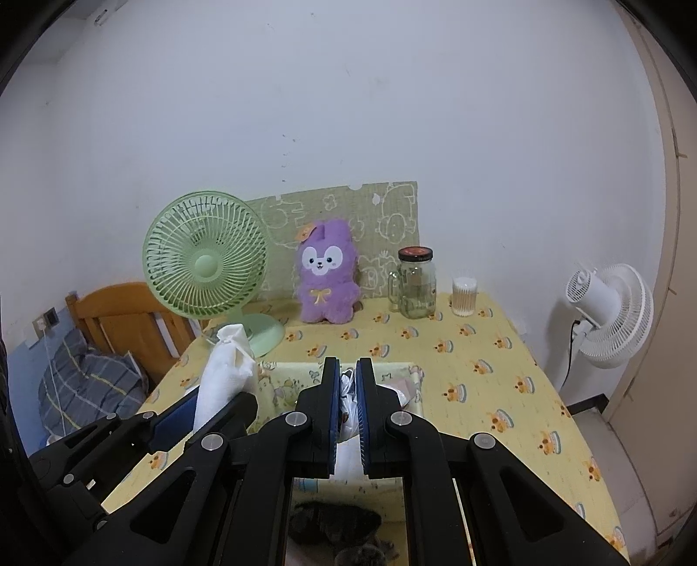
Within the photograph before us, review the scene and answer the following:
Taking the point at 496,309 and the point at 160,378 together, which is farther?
the point at 160,378

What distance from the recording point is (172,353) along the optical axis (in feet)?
2.64

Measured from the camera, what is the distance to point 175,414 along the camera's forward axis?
0.349 ft

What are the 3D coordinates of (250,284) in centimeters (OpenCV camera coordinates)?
(-16.3, -2.4, 43.6)

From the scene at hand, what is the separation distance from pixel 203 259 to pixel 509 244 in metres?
0.67

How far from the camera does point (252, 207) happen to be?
1.946ft

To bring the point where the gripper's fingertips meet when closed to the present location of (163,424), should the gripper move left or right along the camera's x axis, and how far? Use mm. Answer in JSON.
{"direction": "left", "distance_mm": 90}

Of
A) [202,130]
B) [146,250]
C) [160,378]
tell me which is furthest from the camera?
[160,378]

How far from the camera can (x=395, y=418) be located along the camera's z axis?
77mm

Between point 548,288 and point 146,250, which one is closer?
point 146,250

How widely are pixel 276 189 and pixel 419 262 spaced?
0.36 meters

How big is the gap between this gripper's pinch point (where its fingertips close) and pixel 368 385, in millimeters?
34

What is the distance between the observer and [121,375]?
68.8 cm

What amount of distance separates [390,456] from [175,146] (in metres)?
0.80

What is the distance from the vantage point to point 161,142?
20.30 inches

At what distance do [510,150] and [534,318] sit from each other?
0.48 meters

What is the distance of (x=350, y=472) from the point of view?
0.521 feet

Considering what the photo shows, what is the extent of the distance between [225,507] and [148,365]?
109.3 centimetres

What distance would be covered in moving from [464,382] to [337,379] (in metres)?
0.34

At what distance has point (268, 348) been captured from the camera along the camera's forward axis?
508mm

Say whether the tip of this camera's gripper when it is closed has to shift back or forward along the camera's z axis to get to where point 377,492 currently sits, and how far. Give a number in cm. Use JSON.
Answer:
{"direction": "forward", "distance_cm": 2.9}

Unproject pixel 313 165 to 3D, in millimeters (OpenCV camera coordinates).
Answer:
(-74, -298, 546)

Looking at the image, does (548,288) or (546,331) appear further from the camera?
(546,331)

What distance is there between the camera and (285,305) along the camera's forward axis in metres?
0.67

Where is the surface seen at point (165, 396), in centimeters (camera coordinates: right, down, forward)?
(-33.3, 18.2, 38.8)

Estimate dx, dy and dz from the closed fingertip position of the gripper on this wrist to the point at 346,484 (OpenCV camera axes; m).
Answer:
(-0.001, 0.101, 0.035)

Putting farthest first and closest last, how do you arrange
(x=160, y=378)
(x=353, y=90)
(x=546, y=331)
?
(x=160, y=378) → (x=546, y=331) → (x=353, y=90)
